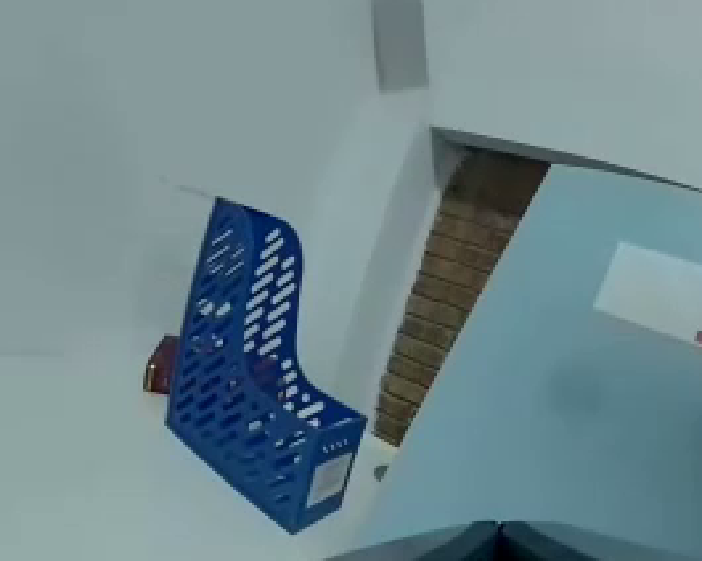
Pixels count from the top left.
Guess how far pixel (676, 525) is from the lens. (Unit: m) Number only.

0.128

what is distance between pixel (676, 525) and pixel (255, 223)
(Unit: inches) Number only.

20.9

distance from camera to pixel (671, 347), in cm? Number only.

17.0

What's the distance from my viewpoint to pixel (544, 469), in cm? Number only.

17.9

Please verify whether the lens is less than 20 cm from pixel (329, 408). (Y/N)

N

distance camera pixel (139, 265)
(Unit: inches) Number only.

27.5

